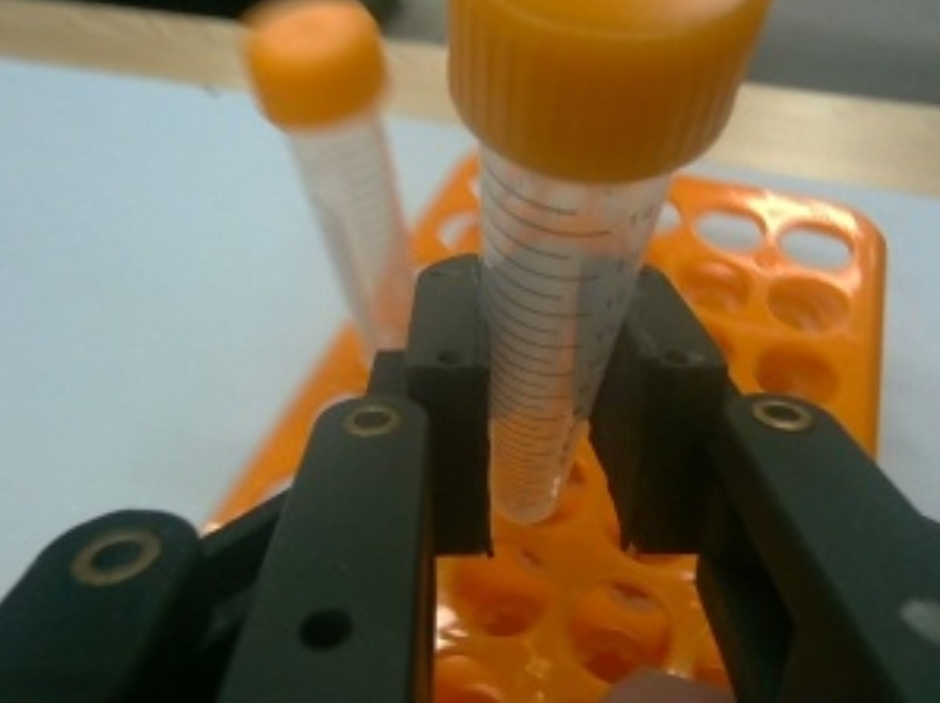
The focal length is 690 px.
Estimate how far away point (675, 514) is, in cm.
8.5
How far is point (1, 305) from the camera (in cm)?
25.5
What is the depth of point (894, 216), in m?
0.259
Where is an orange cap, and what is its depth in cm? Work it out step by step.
Pixel: (311, 39)
Endpoints: (247, 68), (378, 46)
Size in the image = sqrt((378 - 247)^2 + (68 - 46)^2) = 133 px
Real size ≈ 2.0 cm
Depth = focal length * real size / size in the image = 690 * 2.0 / 133 = 10.4 cm
